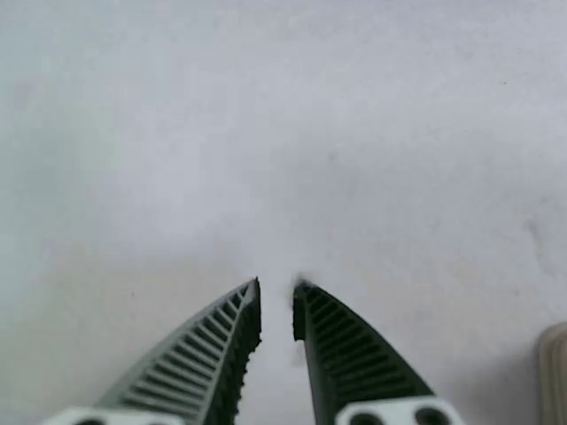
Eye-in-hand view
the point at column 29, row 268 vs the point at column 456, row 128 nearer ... The point at column 29, row 268.
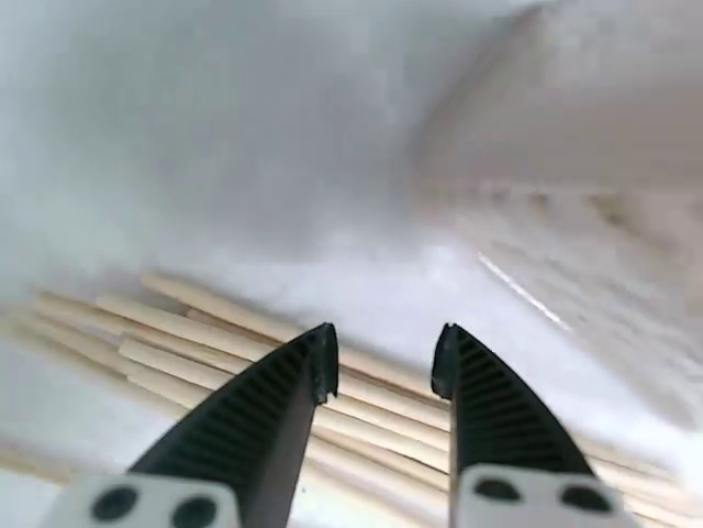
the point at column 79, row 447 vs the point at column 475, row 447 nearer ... The point at column 475, row 447.
